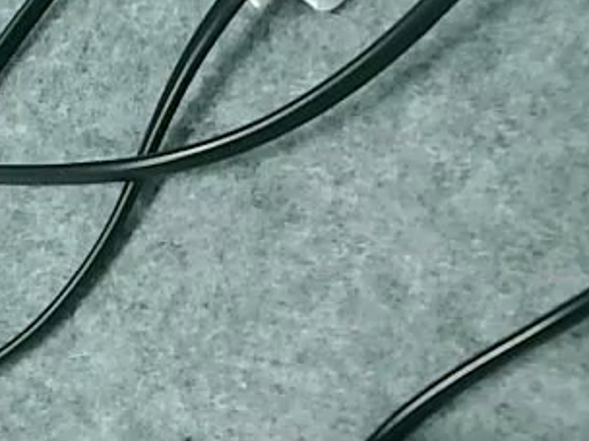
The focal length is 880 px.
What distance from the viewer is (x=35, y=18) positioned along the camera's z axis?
0.195m

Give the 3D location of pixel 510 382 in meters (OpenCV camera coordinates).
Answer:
(0.035, 0.026, 0.141)

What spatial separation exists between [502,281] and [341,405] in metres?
0.034

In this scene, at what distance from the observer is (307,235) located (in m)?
0.159

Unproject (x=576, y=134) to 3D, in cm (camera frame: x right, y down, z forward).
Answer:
(4.6, -1.4, 14.8)

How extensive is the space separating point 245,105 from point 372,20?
0.028m

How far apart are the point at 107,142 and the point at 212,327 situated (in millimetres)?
48

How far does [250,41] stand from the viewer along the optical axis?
0.575ft

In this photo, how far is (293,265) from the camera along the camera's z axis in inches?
6.24

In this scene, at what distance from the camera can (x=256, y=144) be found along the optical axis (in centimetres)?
16.0

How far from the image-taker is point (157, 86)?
181 millimetres

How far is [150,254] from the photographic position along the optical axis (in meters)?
0.169

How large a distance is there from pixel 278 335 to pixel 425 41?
0.059 meters

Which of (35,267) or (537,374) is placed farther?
(35,267)

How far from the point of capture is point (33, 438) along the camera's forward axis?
16.7 cm

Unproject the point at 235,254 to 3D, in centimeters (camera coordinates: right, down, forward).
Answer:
(-1.1, 0.6, 16.3)

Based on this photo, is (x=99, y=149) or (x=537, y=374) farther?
(x=99, y=149)

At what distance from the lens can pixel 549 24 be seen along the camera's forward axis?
0.155m

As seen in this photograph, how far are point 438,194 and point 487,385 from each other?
0.034 metres

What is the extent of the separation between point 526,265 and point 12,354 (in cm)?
10.0
